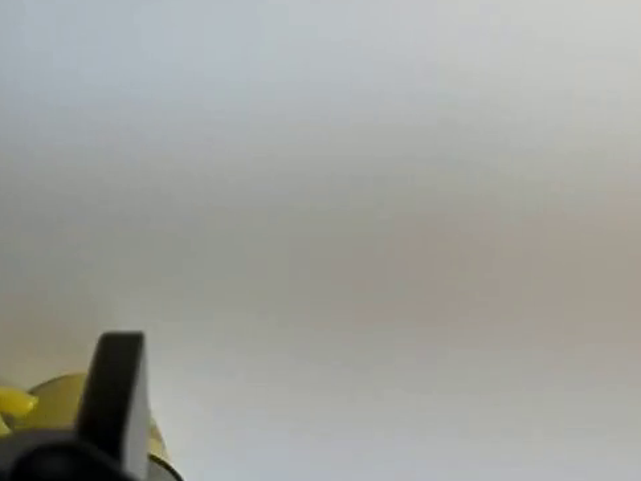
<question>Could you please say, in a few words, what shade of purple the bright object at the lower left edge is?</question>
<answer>It's yellow, not purple.</answer>
<question>What's the range from the camera to the spot located at (56,403)? Use cm.</question>
<answer>~51.6 cm</answer>
<question>please estimate depth for point (446,160)
Use cm.</question>
<answer>~57.0 cm</answer>
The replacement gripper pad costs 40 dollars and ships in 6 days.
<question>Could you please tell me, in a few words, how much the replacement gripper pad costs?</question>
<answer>40 dollars</answer>
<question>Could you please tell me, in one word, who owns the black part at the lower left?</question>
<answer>Unknown</answer>
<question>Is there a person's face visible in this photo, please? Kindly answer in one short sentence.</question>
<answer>No, there is no face visible in the photo.</answer>
